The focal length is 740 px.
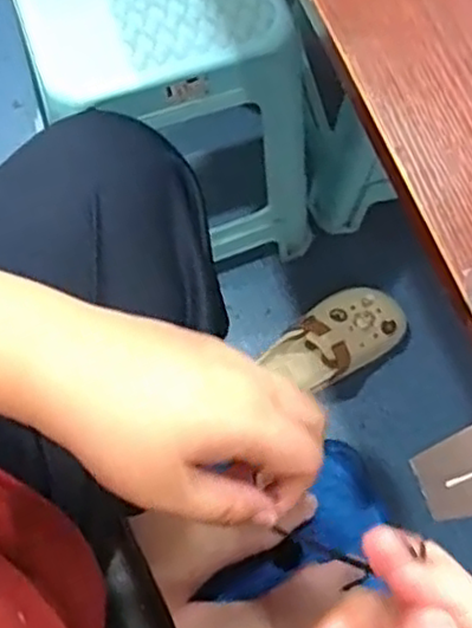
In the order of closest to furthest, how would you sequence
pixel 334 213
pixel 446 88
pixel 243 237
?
pixel 446 88
pixel 243 237
pixel 334 213

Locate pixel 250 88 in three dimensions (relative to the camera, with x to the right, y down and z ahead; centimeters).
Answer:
(1.4, -22.1, 70.1)

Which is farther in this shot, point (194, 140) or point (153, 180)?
point (194, 140)

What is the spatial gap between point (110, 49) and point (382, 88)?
0.412 m

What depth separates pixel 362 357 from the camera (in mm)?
1019

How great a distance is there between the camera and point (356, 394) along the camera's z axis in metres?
1.037

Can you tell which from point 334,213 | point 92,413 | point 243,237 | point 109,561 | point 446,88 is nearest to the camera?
point 92,413

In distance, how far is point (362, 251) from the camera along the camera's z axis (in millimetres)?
1099

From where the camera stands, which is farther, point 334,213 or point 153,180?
point 334,213

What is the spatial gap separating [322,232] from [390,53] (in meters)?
0.800

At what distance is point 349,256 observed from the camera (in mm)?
1104

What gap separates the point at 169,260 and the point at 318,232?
0.721 meters

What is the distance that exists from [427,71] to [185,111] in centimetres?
41.1

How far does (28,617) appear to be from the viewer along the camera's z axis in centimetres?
34.2

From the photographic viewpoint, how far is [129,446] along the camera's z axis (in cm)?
29.4

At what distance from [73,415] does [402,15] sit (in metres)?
0.233

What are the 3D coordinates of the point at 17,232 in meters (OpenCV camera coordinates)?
(-0.126, -0.048, 0.424)

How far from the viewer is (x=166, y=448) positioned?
0.295 m

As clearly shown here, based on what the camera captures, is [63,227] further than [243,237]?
No

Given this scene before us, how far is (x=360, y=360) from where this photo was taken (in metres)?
1.022

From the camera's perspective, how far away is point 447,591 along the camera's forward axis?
0.225 meters

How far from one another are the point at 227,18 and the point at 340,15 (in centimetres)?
37.0

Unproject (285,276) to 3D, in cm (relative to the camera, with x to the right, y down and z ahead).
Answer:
(7.6, -6.0, 112.5)
